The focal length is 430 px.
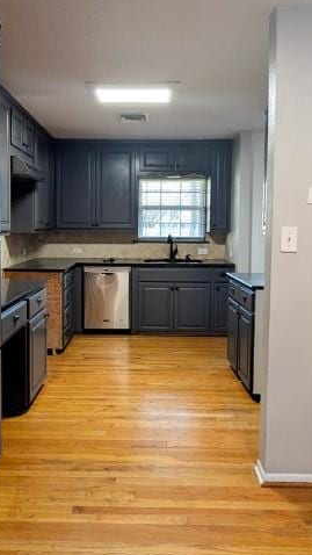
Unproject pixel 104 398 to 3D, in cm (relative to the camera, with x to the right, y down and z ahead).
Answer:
(-41, 96, 347)

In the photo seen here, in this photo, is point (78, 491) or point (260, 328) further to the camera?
point (260, 328)

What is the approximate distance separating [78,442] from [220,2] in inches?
103

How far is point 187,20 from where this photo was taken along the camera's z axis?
2.23 metres

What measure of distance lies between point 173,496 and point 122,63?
8.68ft

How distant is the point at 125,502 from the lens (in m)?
2.20

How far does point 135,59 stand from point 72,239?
3.43 m

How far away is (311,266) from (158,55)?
164 centimetres

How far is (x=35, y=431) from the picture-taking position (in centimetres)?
289

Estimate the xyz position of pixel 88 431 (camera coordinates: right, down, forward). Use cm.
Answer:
(-45, 102, 292)

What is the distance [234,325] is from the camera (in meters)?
4.05

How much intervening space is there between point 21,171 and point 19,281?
1044 mm

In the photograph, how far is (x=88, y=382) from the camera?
12.5 feet

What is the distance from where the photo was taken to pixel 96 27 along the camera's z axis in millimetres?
2301

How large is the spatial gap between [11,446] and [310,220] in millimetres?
2203

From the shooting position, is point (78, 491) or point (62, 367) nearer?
point (78, 491)

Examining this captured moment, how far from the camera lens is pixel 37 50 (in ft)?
8.55

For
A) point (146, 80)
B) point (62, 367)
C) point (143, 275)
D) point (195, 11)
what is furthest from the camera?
point (143, 275)

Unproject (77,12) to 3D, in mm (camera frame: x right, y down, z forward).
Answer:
(-406, -1363, 2127)

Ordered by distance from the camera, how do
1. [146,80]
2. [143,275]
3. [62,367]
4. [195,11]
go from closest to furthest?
[195,11], [146,80], [62,367], [143,275]

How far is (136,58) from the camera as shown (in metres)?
2.77

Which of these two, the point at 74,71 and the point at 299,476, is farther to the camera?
the point at 74,71

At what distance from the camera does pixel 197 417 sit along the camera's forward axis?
318 centimetres
